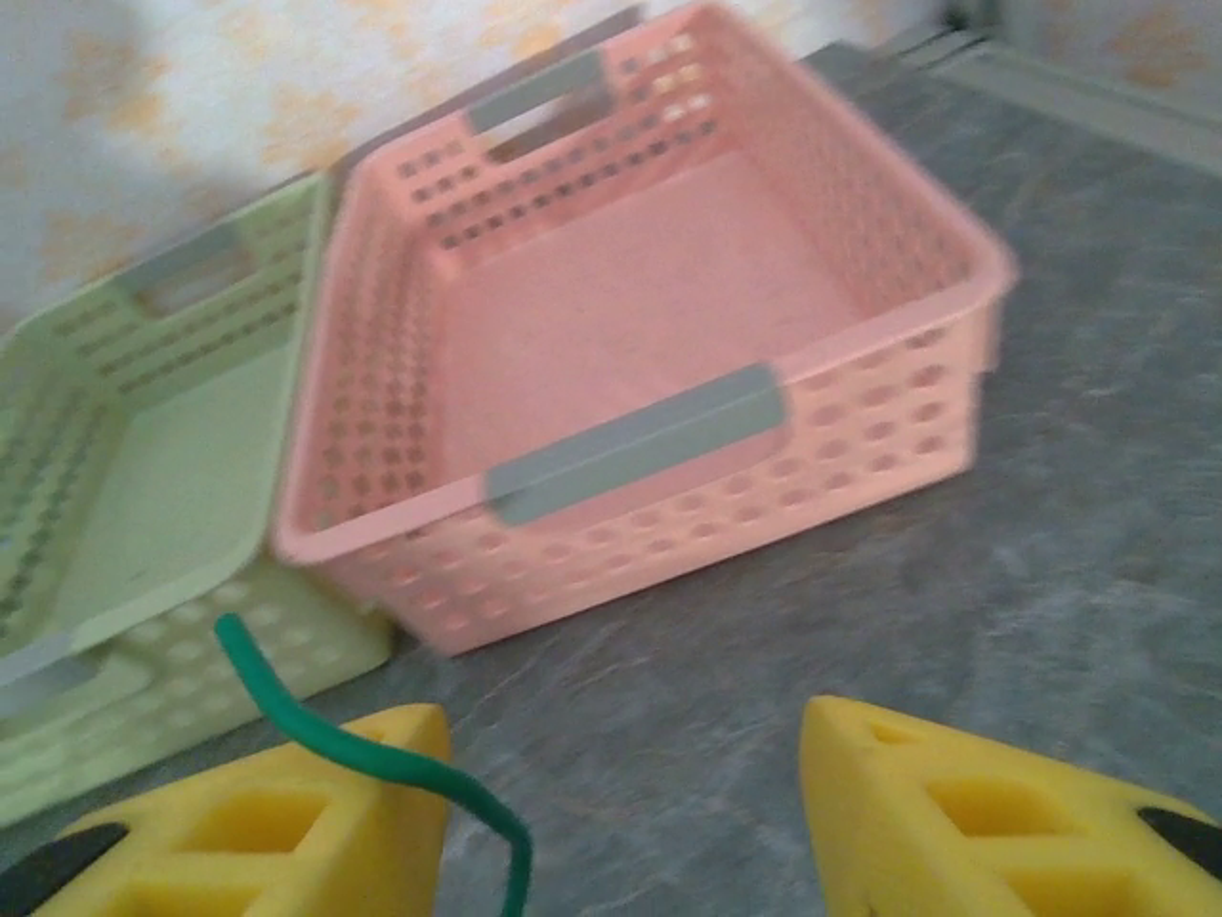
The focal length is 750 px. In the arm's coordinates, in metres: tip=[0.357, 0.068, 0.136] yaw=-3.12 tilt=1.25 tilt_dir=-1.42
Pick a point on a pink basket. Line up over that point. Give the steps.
Pink basket: pixel (860, 423)
Going straight down, the gripper lands: below the picture
Offset right in the picture ≈ 0.044 m
Offset up in the picture ≈ 0.113 m
Picture right, in the arm's axes = (cos(yaw), sin(yaw)) = (cos(-3.12), sin(-3.12)) = (-1.000, -0.022)
Picture up, in the arm's axes = (-sin(yaw), cos(yaw)) = (0.022, -1.000)
Move = offset right × picture right + offset up × picture up = 0.044 × (-1.000, -0.022) + 0.113 × (0.022, -1.000) = (-0.042, -0.114) m
Goal = tip + move = (0.357, 0.068) + (-0.042, -0.114) = (0.315, -0.046) m
Distance to move = √((-0.042)² + (-0.114)²) = 0.121 m
Lined up to begin with (within 0.02 m)? 0.121 ≥ 0.02, so no
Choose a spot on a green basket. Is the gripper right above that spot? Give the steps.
Green basket: pixel (115, 478)
Going straight down, the gripper lands: below the picture
Offset right in the picture ≈ -0.353 m
Offset up in the picture ≈ 0.251 m
Picture right, in the arm's axes = (cos(yaw), sin(yaw)) = (cos(-3.12), sin(-3.12)) = (-1.000, -0.022)
Picture up, in the arm's axes = (-sin(yaw), cos(yaw)) = (0.022, -1.000)
Move = offset right × picture right + offset up × picture up = -0.353 × (-1.000, -0.022) + 0.251 × (0.022, -1.000) = (0.359, -0.243) m
Goal = tip + move = (0.357, 0.068) + (0.359, -0.243) = (0.716, -0.175) m
Distance to move = √(0.359² + (-0.243)²) = 0.434 m
Lined up (within 0.02 m)? 0.434 ≥ 0.02, so no
